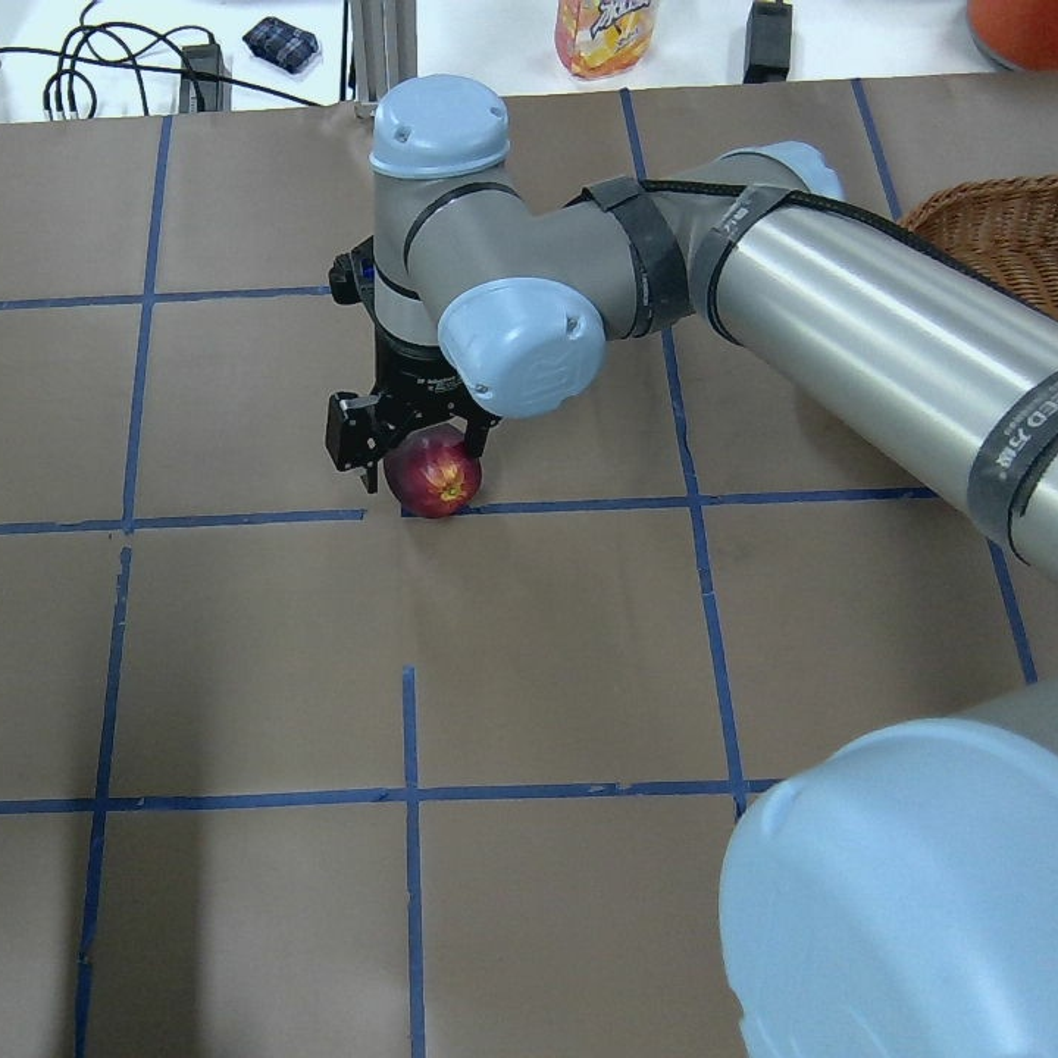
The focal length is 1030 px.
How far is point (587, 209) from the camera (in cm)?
53.3
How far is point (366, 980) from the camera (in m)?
0.730
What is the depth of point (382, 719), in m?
0.811
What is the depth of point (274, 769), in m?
0.798
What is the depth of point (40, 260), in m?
1.027
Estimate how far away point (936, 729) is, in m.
0.241
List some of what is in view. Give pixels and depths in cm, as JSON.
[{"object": "orange drink bottle", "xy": [592, 40], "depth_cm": 114.8}]
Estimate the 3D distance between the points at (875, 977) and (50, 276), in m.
0.967
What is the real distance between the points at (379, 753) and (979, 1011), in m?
0.625
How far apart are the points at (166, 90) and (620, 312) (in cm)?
87.2
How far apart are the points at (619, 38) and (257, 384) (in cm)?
58.5
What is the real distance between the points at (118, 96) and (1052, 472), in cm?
113.7
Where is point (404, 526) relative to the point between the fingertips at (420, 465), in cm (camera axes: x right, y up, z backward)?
-1.2, -5.0, -5.0
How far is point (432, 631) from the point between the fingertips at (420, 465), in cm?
13.6
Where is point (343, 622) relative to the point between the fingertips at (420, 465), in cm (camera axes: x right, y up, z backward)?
-6.3, -12.8, -1.8
